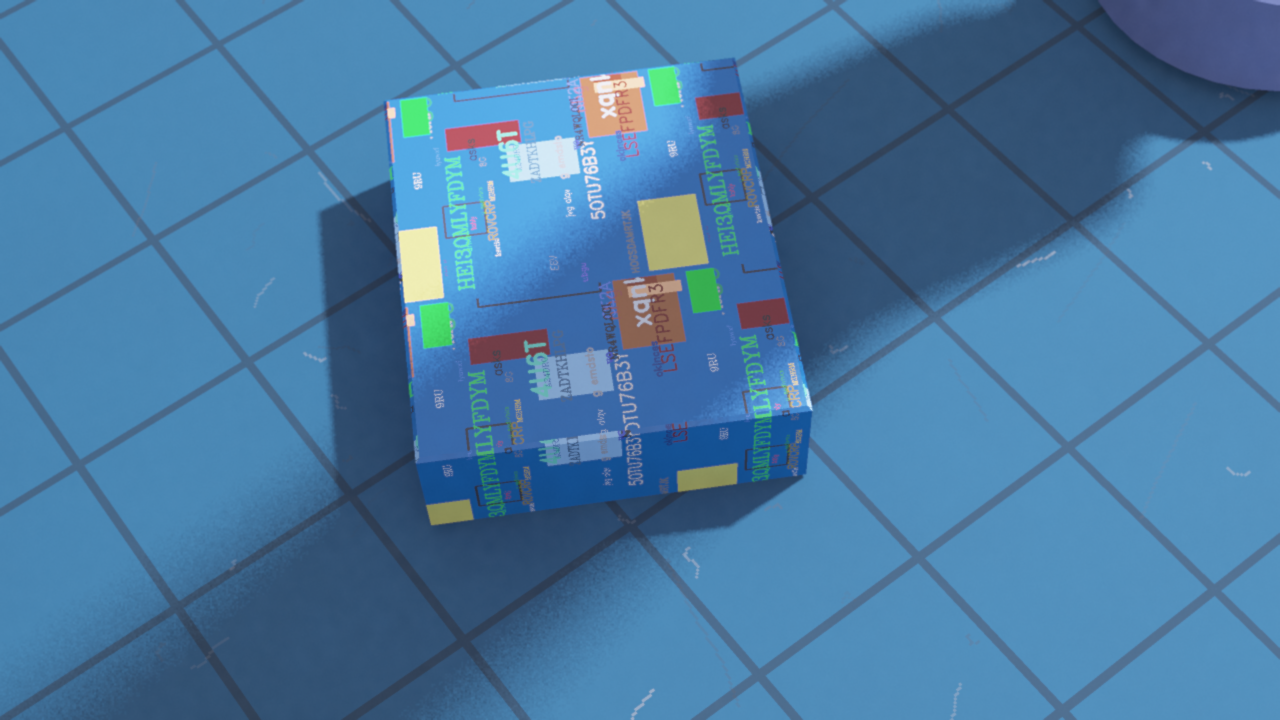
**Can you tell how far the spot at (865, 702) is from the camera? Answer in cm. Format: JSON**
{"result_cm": 36.0}

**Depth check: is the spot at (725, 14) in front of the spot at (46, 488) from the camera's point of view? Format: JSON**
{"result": false}

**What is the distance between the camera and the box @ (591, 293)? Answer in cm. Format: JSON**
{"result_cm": 37.9}

